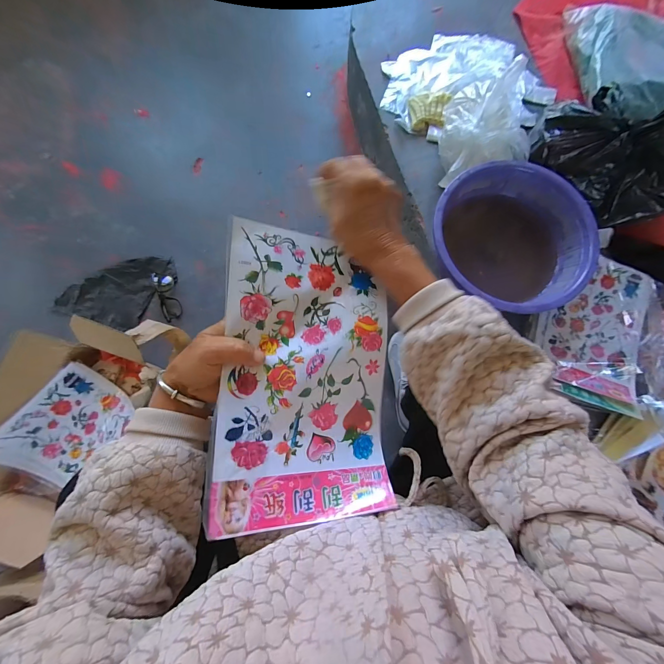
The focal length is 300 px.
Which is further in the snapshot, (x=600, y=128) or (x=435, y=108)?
(x=435, y=108)

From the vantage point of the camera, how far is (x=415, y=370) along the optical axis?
0.930 feet

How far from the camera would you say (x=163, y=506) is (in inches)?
10.20

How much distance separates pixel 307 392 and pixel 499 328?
0.588ft

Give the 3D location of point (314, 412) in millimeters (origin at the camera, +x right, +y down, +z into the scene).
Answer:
(-18, 80, 294)

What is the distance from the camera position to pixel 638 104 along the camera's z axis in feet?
2.123

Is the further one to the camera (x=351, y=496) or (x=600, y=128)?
(x=600, y=128)

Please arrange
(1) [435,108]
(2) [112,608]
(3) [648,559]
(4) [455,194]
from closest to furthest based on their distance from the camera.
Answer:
1. (3) [648,559]
2. (2) [112,608]
3. (4) [455,194]
4. (1) [435,108]

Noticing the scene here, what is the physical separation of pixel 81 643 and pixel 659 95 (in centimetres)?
121.0

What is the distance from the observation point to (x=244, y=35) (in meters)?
1.016

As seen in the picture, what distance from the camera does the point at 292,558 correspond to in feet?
0.715

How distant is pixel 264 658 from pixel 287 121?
1115mm

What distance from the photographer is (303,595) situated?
0.198 metres

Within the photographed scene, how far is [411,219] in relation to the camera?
0.678 m

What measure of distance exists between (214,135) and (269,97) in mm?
212

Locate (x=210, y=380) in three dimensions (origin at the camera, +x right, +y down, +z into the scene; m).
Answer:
(-0.112, 0.044, 0.272)

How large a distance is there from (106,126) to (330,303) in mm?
1097

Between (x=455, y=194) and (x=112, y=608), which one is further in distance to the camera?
(x=455, y=194)

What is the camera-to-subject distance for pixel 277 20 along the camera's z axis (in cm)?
102.4

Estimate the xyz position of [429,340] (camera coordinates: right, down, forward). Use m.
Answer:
(0.084, 0.007, 0.254)

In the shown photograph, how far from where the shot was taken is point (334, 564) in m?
0.218

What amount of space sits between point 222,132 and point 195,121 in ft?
0.328

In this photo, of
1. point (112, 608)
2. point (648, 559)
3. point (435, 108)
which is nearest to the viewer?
point (648, 559)
